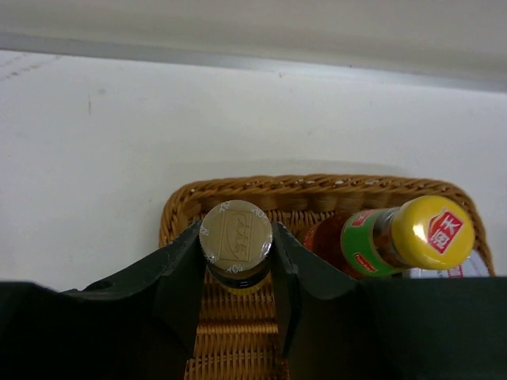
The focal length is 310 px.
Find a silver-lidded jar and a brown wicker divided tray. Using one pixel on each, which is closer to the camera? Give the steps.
Silver-lidded jar: pixel (236, 231), depth ≈ 11.8 cm
Brown wicker divided tray: pixel (236, 347), depth ≈ 28.6 cm
Depths: 11.8 < 28.6
Closer to the camera: silver-lidded jar
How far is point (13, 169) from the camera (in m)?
0.323
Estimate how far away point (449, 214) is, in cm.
13.6
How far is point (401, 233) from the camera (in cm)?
13.9
